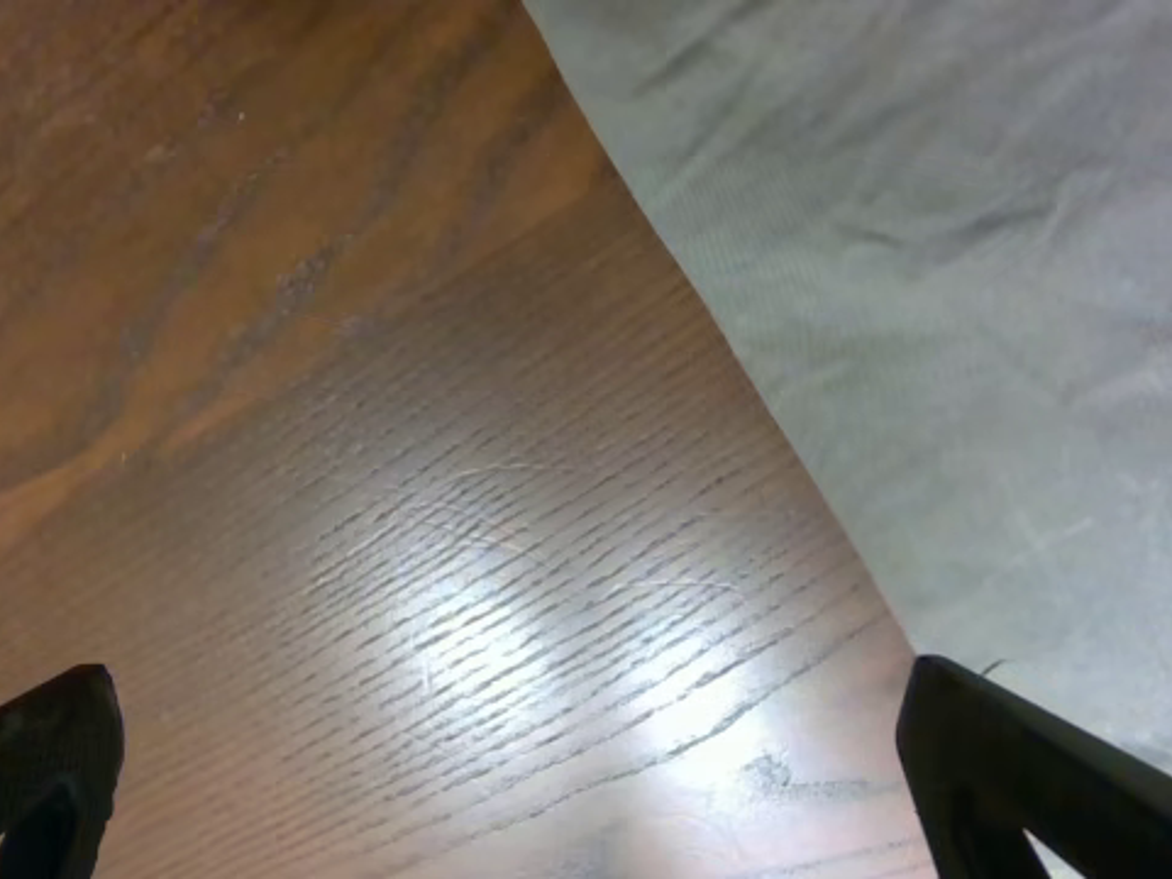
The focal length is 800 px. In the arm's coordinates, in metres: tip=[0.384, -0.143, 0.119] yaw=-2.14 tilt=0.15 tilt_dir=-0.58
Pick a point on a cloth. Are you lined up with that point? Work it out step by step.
Cloth: at (963, 184)
Going straight down, the gripper lands at: (505, 435)
Offset right in the picture: about 0.112 m
Offset up in the picture: about 0.066 m
Picture right, in the arm's axes = (cos(yaw), sin(yaw)) = (cos(-2.14), sin(-2.14)) = (-0.539, -0.842)
Picture up, in the arm's axes = (-sin(yaw), cos(yaw)) = (0.842, -0.539)
Move = offset right * picture right + offset up * picture up = 0.112 * (-0.539, -0.842) + 0.066 * (0.842, -0.539) = (-0.005, -0.130) m
New position = tip + move = (0.384, -0.143) + (-0.005, -0.130) = (0.379, -0.273) m
Distance to move = sqrt((-0.005)^2 + (-0.130)^2) = 0.130 m
Lined up (within 0.02 m)? 0.130 >= 0.02, so no
